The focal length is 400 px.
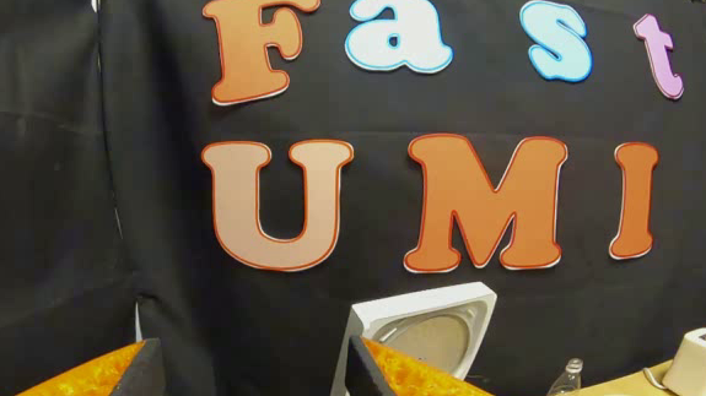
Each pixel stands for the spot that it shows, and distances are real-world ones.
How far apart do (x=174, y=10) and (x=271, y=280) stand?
2.609ft

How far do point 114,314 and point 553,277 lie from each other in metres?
0.982

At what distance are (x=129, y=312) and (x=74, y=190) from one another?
14.78 inches

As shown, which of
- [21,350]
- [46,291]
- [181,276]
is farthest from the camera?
[181,276]

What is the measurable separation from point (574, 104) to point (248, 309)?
915 millimetres

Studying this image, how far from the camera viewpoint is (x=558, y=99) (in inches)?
30.14

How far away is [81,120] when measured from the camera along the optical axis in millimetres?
704

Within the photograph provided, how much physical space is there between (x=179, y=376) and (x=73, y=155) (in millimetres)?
723

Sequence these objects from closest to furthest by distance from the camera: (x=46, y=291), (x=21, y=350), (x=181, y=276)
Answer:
1. (x=21, y=350)
2. (x=46, y=291)
3. (x=181, y=276)

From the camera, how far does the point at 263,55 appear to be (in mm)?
811

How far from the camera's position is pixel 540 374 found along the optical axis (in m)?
0.770

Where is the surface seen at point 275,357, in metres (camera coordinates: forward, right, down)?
(0.871, -0.168, 0.443)

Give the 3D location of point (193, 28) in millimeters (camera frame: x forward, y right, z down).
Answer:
(806, -364, -469)

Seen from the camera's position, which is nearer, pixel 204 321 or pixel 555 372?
pixel 555 372

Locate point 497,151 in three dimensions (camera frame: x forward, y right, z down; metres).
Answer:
(0.777, 0.307, -0.104)

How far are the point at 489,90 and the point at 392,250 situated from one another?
43.5 centimetres

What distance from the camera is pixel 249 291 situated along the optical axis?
2.793 feet

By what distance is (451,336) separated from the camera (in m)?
0.503

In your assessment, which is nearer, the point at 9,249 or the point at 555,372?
the point at 9,249

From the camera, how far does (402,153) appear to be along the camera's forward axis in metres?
0.795

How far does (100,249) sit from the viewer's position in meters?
0.728

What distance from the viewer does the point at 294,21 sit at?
804 mm

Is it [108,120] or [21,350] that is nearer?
[21,350]
